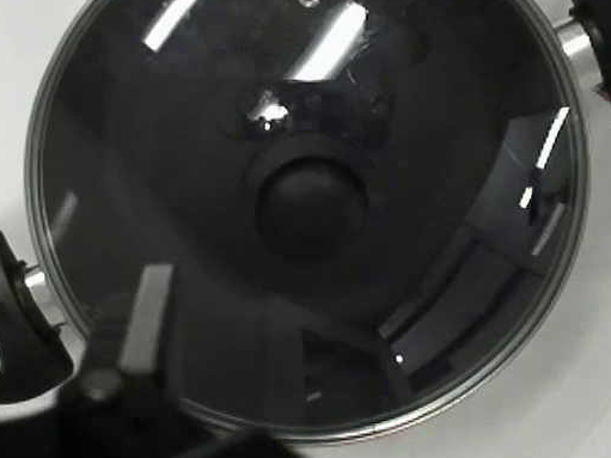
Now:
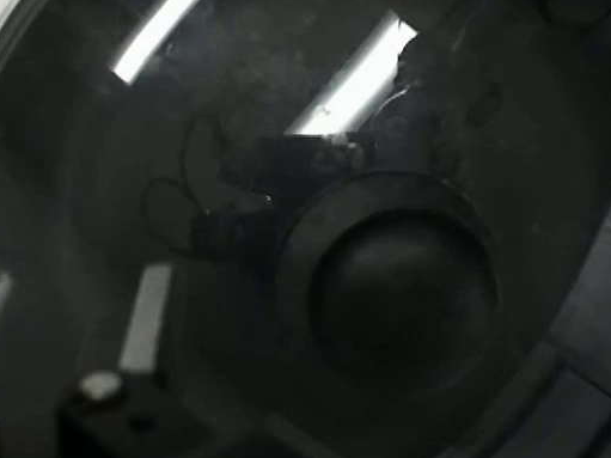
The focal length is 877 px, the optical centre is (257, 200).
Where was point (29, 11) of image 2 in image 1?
[82, 27]
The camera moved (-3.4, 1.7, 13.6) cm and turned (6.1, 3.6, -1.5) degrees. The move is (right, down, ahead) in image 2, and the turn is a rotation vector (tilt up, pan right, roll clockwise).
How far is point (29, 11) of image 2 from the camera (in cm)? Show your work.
Same point in image 1: (82, 27)
Lens distortion: small
Without the rotation = (82, 27) rotated by (-6.1, -3.6, 1.5) degrees = (30, 115)
Disparity in y = 115 - 11 = 104 px
Pixels from centre = 115 - 200 = -85 px
Depth = (focal length * move down - pixels from centre * move ahead) / disparity = (877 * 1.7 - (-85) * 13.6) / 104 = (1490.9 - (-1156)) / 104 = 2646.9 / 104 = 25.5 cm
